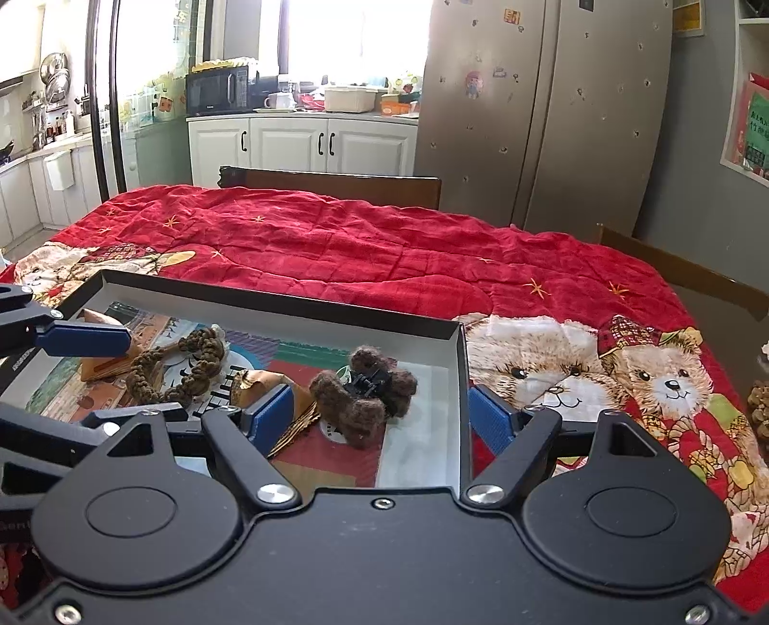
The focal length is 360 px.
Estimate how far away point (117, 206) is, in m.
0.480
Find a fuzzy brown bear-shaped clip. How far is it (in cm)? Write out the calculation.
Location: (378, 393)
Opposite edges: (328, 422), (396, 364)
Size in the image = √((396 − 328)² + (422 − 364)²) = 89 px
Actual size ≈ 5.2 cm
Distance = focal length × actual size ÷ size in the image = 360 × 5.2 ÷ 89 = 21.0 cm
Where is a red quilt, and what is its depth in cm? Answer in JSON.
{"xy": [577, 328], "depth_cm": 29.4}
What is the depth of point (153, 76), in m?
1.439
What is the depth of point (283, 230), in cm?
41.0
